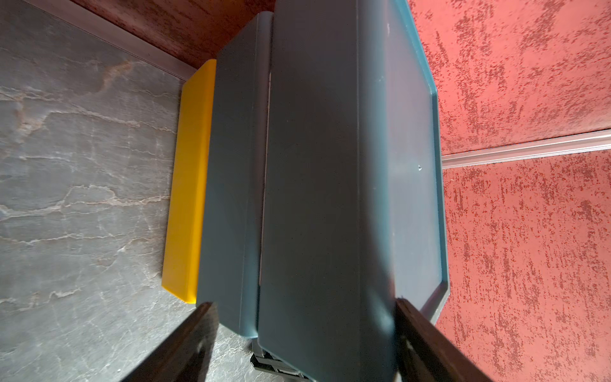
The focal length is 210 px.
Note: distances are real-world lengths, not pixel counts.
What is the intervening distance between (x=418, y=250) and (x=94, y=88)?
0.295 m

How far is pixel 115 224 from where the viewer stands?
0.194 meters

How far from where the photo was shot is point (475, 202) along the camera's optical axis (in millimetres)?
606

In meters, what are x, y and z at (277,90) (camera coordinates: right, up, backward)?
(-0.016, 0.058, -0.135)

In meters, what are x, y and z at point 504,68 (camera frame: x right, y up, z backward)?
(0.258, 0.145, -0.273)

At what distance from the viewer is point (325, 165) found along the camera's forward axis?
10.2cm

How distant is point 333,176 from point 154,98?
229 mm

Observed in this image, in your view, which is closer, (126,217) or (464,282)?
(126,217)

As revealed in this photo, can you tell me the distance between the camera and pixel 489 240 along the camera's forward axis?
578mm

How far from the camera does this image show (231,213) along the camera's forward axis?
0.489ft

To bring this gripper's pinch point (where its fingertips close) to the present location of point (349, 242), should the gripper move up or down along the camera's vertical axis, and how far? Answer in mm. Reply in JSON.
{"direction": "up", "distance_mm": 30}

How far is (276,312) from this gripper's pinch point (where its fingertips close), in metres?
0.024

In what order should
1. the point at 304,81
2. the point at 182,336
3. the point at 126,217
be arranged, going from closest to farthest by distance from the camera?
the point at 182,336 < the point at 304,81 < the point at 126,217

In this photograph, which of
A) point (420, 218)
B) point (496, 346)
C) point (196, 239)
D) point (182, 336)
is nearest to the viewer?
point (182, 336)

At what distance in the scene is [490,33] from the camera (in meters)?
0.223

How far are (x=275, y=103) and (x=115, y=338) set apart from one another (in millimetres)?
235

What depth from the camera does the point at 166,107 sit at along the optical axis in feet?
0.769

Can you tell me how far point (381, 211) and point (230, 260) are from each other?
0.104 m

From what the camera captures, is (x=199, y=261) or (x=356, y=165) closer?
(x=356, y=165)

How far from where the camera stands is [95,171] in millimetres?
187

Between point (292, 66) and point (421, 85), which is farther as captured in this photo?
point (421, 85)

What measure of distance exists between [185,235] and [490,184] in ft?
2.430

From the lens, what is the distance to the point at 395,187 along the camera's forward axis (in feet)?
0.331

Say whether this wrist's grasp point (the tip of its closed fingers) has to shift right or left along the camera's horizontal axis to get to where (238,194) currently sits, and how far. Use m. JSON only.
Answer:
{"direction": "left", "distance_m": 0.044}

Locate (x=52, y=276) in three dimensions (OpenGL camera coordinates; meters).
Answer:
(-0.192, -0.062, -0.163)

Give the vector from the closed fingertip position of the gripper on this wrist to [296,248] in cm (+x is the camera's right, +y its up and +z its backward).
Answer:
(-0.3, 2.3, -1.2)

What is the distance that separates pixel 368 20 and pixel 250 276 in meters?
0.139
